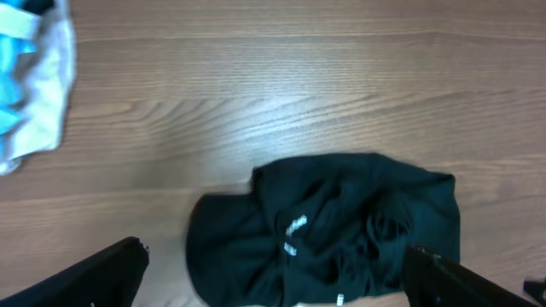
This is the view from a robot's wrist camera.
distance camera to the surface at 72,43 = 37.0 centimetres.
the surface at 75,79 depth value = 37.3 centimetres.
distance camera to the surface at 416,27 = 45.8 centimetres.
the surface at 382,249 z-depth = 40.4 centimetres.
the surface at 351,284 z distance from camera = 40.6 centimetres.
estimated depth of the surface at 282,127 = 42.2 centimetres.
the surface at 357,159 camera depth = 43.3 centimetres.
